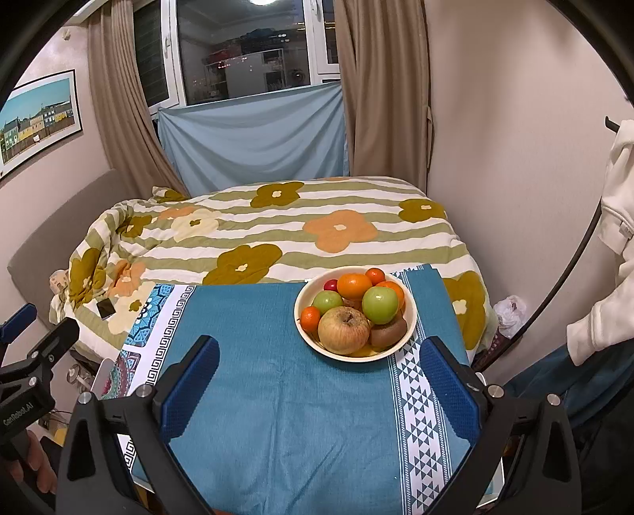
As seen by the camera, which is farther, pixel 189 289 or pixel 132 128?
pixel 132 128

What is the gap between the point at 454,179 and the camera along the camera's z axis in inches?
41.69

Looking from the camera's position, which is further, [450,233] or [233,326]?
[450,233]

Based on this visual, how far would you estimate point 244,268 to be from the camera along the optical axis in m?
0.84

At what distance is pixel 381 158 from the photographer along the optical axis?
138.8cm

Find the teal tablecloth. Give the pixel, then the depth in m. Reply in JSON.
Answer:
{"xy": [277, 416], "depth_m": 0.294}

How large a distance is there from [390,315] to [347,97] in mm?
1376

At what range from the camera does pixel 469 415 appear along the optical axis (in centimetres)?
6.0

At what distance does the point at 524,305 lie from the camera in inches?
24.86

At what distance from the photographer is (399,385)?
0.31 metres

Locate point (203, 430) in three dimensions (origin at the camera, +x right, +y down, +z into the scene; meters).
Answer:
(-0.168, 0.235, 0.272)

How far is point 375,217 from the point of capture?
1.01m

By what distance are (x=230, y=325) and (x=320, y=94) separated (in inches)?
58.25

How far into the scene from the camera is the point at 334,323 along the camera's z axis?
32.5cm

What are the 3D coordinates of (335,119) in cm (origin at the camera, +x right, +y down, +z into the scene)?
(11.1, -98.6, 136.0)

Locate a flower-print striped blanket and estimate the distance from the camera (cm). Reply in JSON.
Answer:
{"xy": [277, 222], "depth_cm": 103.2}

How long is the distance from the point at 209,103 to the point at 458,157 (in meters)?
1.54

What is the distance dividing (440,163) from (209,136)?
1.49m
